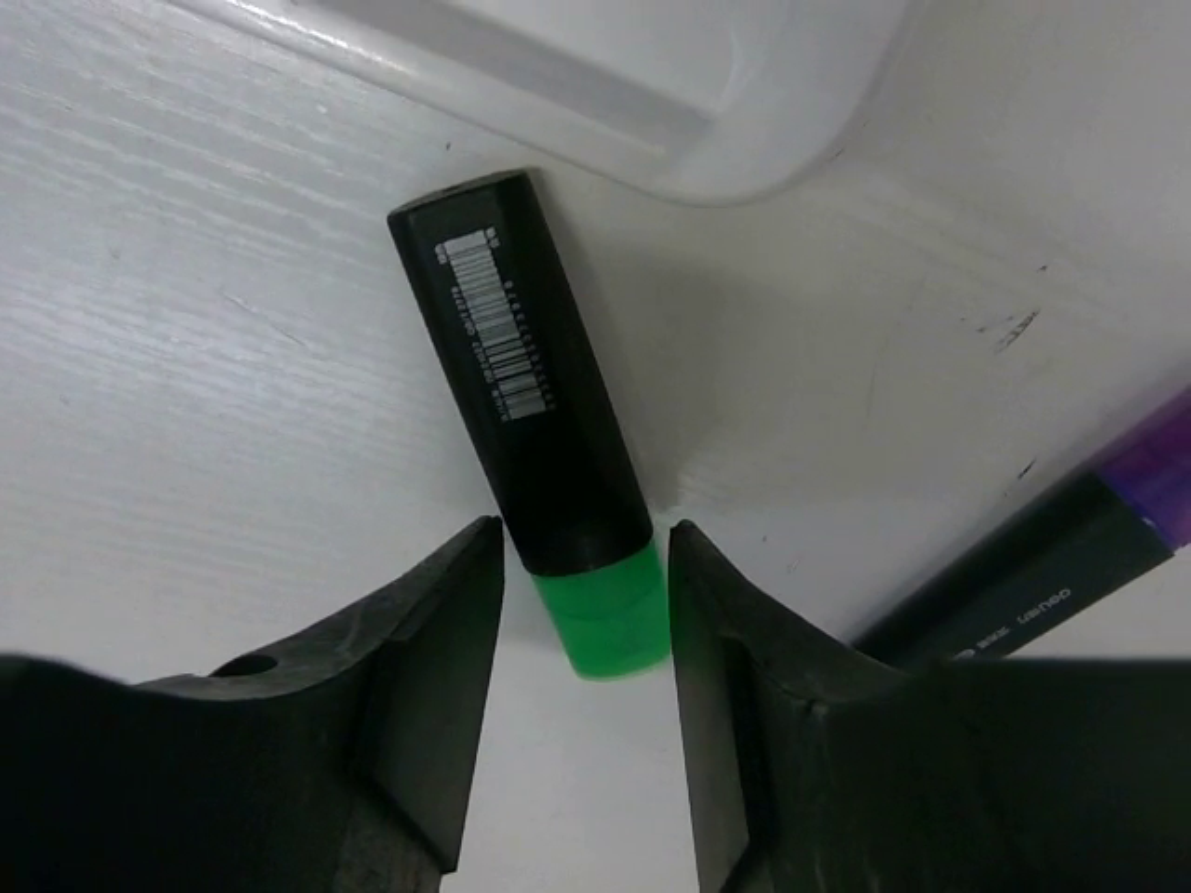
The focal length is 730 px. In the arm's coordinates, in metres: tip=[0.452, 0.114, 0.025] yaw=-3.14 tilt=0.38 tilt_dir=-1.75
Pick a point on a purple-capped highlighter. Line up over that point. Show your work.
Purple-capped highlighter: at (1113, 519)
Going straight down, the gripper lands at: (583, 534)
Offset right in the image: about 0.110 m
Offset up in the image: about 0.003 m
Image right, in the arm's axes = (cos(yaw), sin(yaw)) = (cos(-3.14), sin(-3.14)) = (-1.000, -0.002)
Image up, in the arm's axes = (-sin(yaw), cos(yaw)) = (0.002, -1.000)
Move = offset right * image right + offset up * image up = 0.110 * (-1.000, -0.002) + 0.003 * (0.002, -1.000) = (-0.110, -0.003) m
New position = tip + move = (0.452, 0.114) + (-0.110, -0.003) = (0.342, 0.111) m
Length of the move = sqrt((-0.110)^2 + (-0.003)^2) = 0.110 m
Lined up before the move (within 0.02 m)? 0.110 >= 0.02, so no
